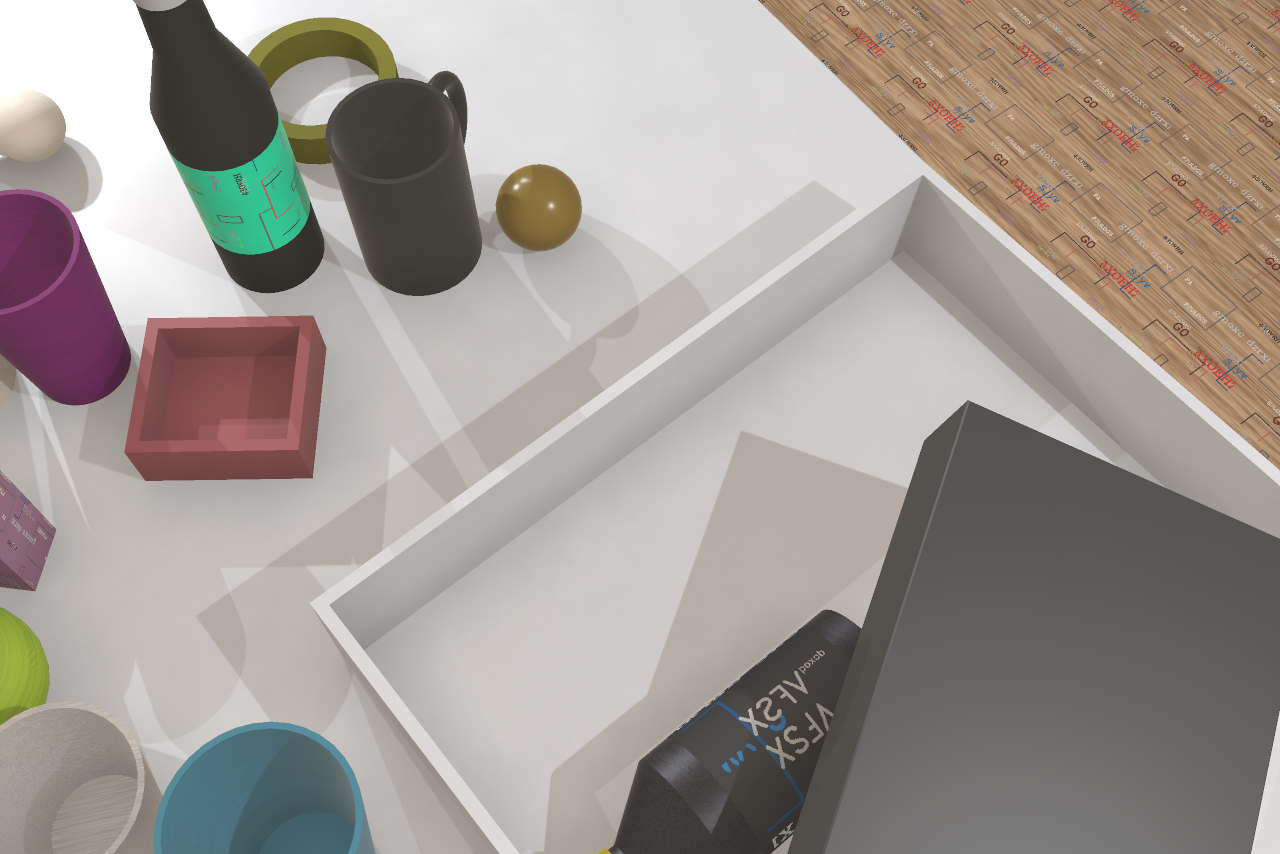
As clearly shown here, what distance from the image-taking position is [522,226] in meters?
0.817

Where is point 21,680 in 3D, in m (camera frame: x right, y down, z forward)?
(-0.293, 0.120, 0.681)

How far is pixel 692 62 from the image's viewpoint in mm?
918

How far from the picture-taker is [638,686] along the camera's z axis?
0.726 meters

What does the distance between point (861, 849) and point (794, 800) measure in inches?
2.91

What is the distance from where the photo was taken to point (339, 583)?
67.7 cm

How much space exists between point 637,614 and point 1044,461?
0.223 meters

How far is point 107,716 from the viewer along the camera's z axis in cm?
64.8

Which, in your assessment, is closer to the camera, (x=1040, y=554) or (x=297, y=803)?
(x=1040, y=554)

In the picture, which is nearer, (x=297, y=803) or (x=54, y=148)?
(x=297, y=803)

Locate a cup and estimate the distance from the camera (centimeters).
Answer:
(65,317), 73.3 centimeters

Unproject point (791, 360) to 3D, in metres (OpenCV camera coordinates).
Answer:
(0.085, -0.038, 0.812)

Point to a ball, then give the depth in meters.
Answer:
(538, 207), 0.812 meters

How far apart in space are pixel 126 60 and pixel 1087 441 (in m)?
0.640

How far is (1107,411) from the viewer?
77.4 centimetres

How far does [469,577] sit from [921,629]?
25.5 centimetres

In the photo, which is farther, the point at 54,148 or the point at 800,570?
the point at 54,148

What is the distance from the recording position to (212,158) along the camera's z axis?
28.79 inches

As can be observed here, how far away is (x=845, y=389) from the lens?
2.635ft
